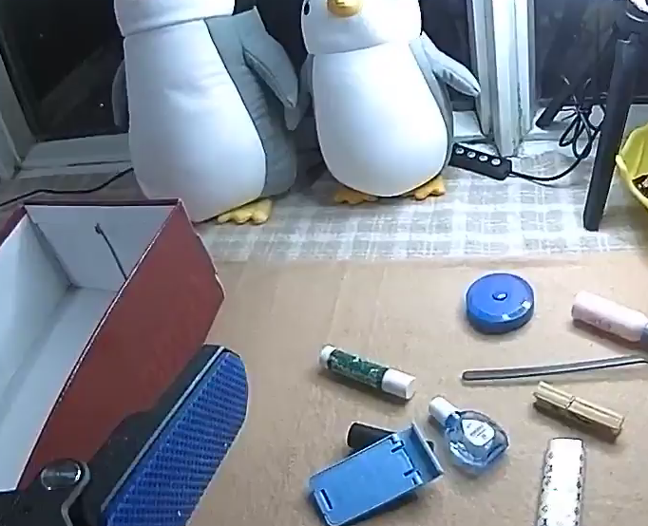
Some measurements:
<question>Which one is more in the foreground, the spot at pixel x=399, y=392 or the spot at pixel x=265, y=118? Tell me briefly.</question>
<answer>The spot at pixel x=399, y=392 is nearer.</answer>
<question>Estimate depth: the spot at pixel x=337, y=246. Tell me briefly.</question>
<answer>It's roughly 20.2 inches from the lens.</answer>
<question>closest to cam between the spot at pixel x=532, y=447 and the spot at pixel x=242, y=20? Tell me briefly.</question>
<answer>The spot at pixel x=532, y=447 is closer to the camera.</answer>
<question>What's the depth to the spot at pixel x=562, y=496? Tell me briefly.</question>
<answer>11.5 inches.</answer>
